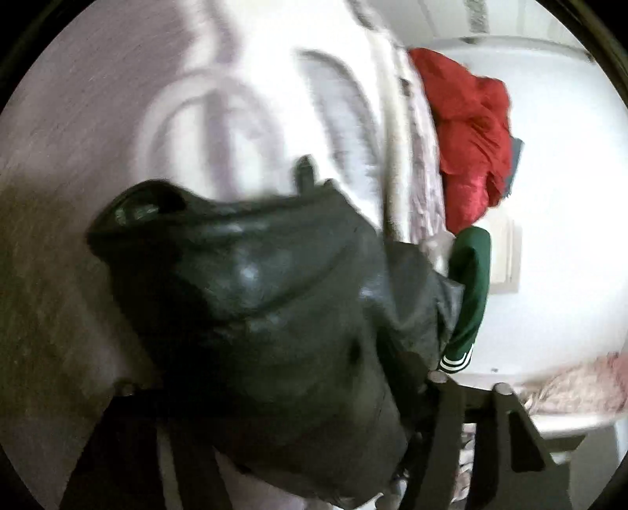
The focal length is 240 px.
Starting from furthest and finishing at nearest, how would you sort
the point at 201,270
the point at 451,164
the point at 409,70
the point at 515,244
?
the point at 515,244
the point at 451,164
the point at 409,70
the point at 201,270

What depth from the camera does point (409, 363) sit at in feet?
0.262

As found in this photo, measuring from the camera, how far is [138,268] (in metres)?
0.063

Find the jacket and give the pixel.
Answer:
[274, 313]

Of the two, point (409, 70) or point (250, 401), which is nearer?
point (250, 401)

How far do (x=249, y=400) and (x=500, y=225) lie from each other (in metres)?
1.857

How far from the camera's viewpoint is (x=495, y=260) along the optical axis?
4.629ft

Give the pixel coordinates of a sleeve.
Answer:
[470,283]

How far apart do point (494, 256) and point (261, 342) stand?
1.877 meters

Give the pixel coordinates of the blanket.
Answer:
(118,118)

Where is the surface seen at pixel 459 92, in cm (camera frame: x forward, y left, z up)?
(79.1, -68.7, 81.5)

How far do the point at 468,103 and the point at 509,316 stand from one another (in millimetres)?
1556

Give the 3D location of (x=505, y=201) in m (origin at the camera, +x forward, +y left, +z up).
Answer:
(1.265, -1.320, 0.425)

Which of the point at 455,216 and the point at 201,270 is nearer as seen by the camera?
the point at 201,270

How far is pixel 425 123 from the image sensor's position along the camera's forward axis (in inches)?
31.05

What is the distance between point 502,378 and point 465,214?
1429 millimetres

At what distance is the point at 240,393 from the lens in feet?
0.218

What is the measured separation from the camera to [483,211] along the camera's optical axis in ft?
3.528

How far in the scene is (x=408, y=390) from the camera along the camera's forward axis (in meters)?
0.068

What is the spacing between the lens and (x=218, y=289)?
6.6cm
